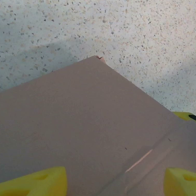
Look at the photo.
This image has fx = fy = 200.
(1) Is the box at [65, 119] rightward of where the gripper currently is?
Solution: No.
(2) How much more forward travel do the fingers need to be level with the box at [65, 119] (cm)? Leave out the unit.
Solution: 5.6
